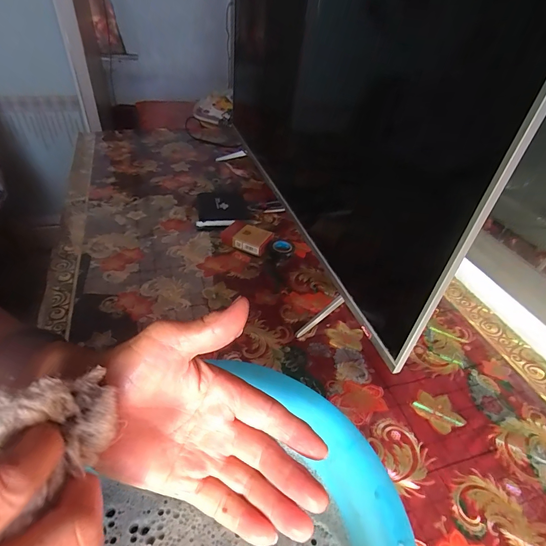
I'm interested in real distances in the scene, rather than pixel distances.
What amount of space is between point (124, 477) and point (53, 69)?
1702mm

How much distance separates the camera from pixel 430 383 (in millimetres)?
463

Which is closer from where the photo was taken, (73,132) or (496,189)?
(496,189)

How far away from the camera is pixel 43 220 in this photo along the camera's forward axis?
1623 millimetres

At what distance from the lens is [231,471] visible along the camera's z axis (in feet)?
0.74

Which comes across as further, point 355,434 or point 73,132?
point 73,132

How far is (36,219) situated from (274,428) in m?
1.81

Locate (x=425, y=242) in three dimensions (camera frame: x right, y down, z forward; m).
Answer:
(0.283, -0.057, 0.640)

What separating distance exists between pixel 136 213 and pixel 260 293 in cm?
34.0

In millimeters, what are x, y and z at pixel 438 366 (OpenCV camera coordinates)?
(236, 133, 486)

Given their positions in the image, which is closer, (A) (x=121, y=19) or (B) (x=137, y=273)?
(B) (x=137, y=273)

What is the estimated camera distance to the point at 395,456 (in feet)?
1.26

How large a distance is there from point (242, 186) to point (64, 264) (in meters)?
0.46

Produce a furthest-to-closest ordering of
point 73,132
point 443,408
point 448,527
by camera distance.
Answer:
1. point 73,132
2. point 443,408
3. point 448,527

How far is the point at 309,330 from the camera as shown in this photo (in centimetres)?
51.5

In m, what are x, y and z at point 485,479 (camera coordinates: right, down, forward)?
(0.233, 0.226, 0.372)

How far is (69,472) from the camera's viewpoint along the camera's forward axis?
181mm

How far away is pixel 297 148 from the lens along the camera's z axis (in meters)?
1.31

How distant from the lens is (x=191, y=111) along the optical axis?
1.46 m

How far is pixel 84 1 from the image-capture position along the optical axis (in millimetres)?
1674

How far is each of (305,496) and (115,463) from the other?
0.397ft

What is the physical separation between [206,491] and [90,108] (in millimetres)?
1669

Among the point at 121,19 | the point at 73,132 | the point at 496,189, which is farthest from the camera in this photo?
the point at 121,19
